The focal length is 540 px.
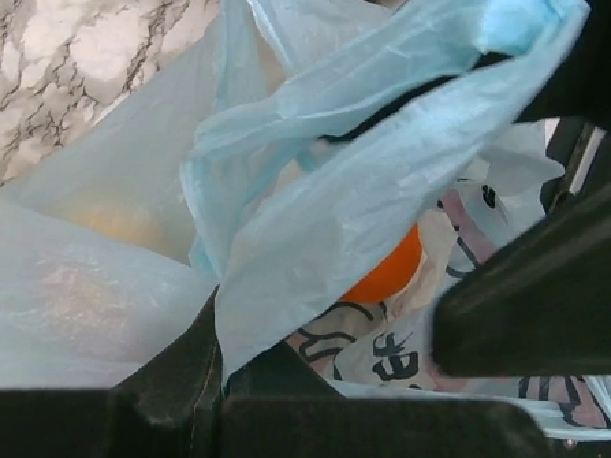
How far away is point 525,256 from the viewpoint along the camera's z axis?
0.227 ft

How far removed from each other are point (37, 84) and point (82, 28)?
55 mm

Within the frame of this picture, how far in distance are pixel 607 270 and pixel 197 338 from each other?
0.229 feet

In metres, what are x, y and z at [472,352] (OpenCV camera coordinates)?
(0.022, 0.016, 0.071)

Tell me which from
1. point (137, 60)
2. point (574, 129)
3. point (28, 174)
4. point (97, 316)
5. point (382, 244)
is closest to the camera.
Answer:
point (382, 244)

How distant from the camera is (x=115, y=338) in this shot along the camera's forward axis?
0.581ft

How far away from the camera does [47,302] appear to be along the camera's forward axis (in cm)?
17.9

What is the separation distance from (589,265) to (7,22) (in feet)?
1.33

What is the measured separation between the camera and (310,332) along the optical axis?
1.171 ft

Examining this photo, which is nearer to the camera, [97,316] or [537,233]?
[537,233]

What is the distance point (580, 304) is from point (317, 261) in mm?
39

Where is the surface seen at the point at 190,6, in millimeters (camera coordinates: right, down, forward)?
(-89, -173, 408)

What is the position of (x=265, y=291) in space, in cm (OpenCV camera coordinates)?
(-0.7, 1.1, 9.5)

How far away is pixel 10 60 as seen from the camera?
34.8 centimetres

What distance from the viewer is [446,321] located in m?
0.07

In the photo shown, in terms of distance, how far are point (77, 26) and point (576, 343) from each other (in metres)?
0.39

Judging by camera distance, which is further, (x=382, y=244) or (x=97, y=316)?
(x=97, y=316)

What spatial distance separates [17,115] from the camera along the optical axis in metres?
0.34

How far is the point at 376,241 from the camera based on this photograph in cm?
8.9

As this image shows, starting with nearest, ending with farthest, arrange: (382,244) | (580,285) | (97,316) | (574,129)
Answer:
(580,285) < (382,244) < (97,316) < (574,129)

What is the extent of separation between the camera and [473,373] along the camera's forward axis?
7.4 centimetres
